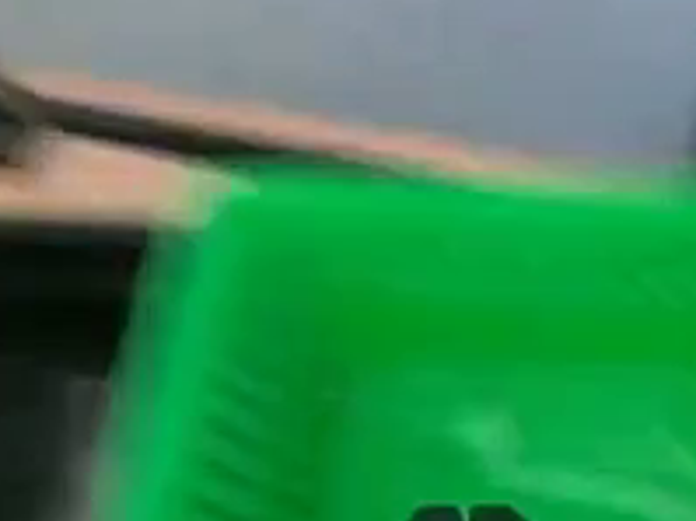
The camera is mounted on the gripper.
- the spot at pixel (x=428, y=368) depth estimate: 22.8 cm
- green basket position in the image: (x=512, y=375)
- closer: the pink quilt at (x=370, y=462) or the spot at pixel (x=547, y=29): No pink quilt visible
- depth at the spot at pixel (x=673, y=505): 20.2 cm
